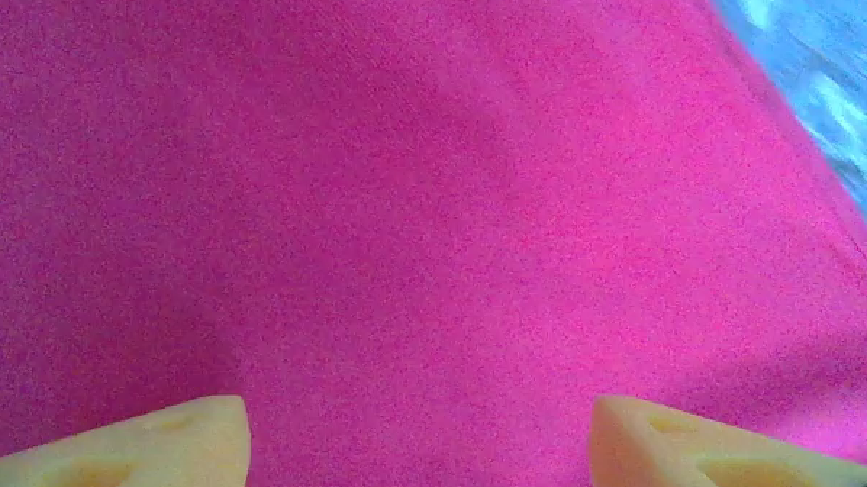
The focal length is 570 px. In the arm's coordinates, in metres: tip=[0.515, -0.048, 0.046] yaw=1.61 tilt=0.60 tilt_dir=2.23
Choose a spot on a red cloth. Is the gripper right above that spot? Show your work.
Red cloth: at (400, 155)
Going straight down, the gripper lands at: (346, 364)
Gap right in the picture ≈ 0.013 m
Gap up in the picture ≈ 0.044 m
Picture right, in the arm's axes = (cos(yaw), sin(yaw)) = (cos(1.61), sin(1.61)) = (-0.039, 0.999)
Picture up, in the arm's axes = (-sin(yaw), cos(yaw)) = (-0.999, -0.039)
Move = gap right × picture right + gap up × picture up = 0.013 × (-0.039, 0.999) + 0.044 × (-0.999, -0.039) = (-0.044, 0.011) m
Goal = tip + move = (0.515, -0.048) + (-0.044, 0.011) = (0.471, -0.037) m
Length of the move = √((-0.044)² + 0.011²) = 0.045 m
Lined up (within 0.02 m)? 0.045 ≥ 0.02, so no
